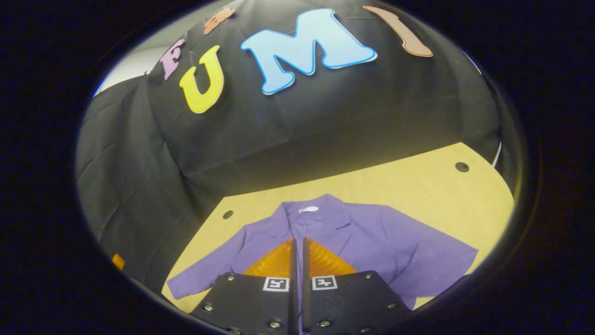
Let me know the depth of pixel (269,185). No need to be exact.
Approx. 0.58 m.
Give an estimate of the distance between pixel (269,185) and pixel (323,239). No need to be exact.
Approx. 0.36 m.
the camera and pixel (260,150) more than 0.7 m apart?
No.
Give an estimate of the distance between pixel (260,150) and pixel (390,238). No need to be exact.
Approx. 0.48 m.
